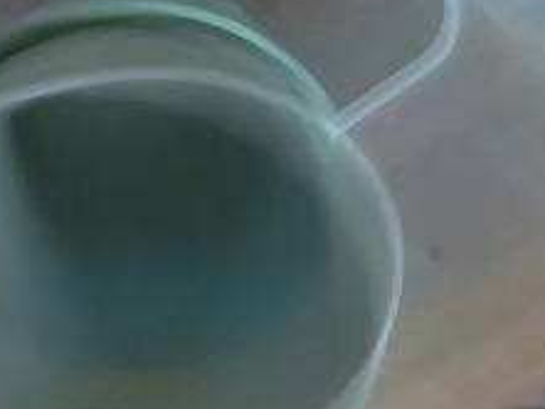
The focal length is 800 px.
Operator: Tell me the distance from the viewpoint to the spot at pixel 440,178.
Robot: 25.6 cm
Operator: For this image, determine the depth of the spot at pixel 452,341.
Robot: 29.1 cm
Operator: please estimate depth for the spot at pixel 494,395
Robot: 30.9 cm
